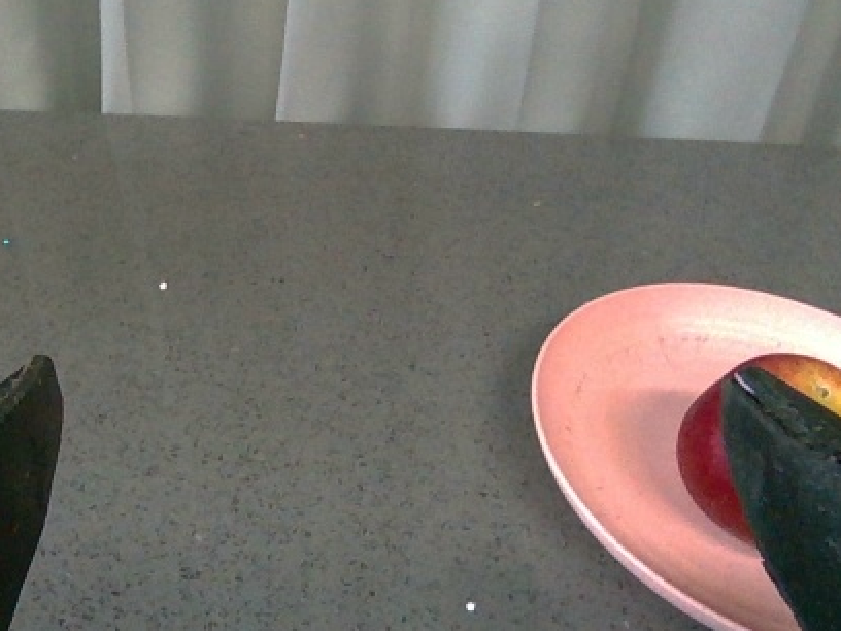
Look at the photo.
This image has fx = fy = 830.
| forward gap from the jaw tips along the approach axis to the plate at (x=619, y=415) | 240 mm |
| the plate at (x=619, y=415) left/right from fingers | right 153 mm |
